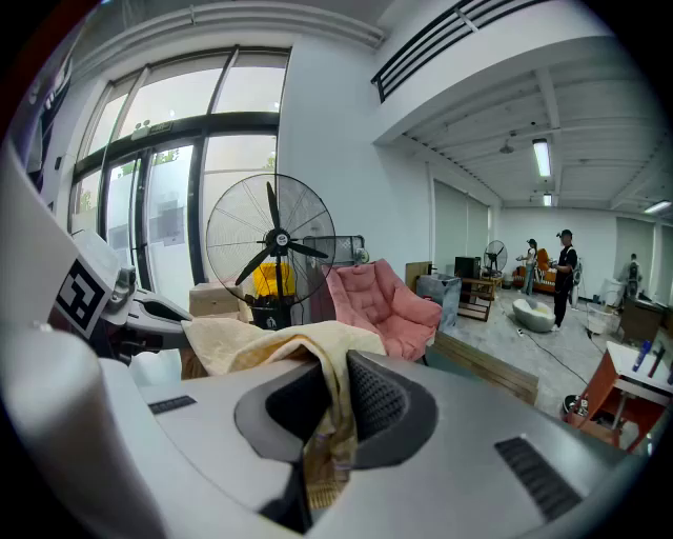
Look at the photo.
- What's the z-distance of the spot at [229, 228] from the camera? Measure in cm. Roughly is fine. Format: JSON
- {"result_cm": 78}
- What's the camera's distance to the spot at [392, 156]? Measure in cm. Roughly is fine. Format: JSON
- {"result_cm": 196}
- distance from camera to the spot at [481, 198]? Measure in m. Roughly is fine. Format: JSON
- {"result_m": 3.37}
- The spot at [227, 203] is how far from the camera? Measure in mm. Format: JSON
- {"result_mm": 735}
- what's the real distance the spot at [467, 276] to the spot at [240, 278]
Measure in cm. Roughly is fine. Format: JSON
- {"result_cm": 360}
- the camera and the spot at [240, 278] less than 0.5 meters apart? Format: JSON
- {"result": false}
